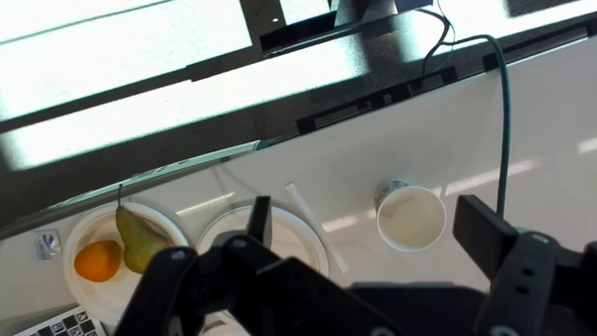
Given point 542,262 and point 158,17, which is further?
point 158,17

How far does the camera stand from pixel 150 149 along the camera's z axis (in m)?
1.50

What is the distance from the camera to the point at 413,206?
1.681 ft

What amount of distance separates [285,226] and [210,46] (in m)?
1.10

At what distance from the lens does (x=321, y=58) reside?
139.5 centimetres

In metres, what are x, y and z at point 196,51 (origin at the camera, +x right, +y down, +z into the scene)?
(-0.429, -0.491, 1.422)

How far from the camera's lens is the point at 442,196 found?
0.55m

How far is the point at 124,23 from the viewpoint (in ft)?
4.66

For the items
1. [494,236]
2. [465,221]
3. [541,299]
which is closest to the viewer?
[541,299]

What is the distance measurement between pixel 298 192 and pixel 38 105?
150.9 centimetres

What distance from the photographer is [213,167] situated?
0.56 m

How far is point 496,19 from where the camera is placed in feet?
4.24

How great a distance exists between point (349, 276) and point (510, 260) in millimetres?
504

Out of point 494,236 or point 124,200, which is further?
point 124,200

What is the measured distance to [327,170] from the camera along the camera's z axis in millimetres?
550

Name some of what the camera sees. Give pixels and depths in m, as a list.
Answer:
- cup (411, 219): 0.508 m

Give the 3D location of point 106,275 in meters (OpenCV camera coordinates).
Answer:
(-0.314, 0.171, 0.556)

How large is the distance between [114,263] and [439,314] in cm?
59.7
